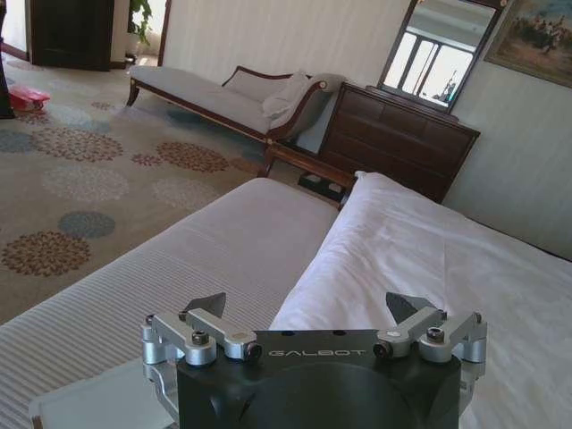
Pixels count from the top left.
pixel [193, 46] to pixel [354, 191] depth separation: 2.13m
viewer distance to pixel [425, 51]: 2.97m
distance pixel [425, 51] to pixel [418, 182]: 1.12m
pixel [301, 96] depth from viewpoint: 2.76m
pixel [418, 182] observed depth: 2.95m
